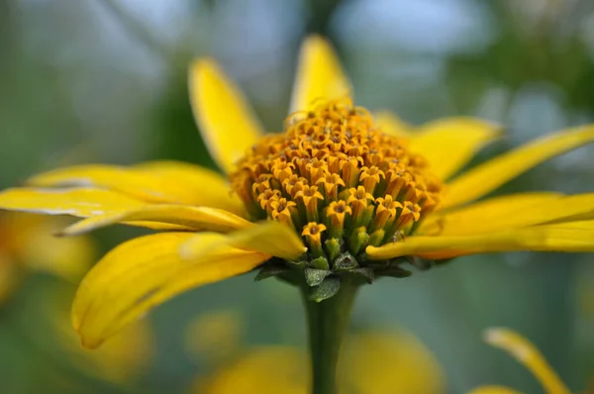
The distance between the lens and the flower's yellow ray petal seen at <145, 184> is 3.8 inches.
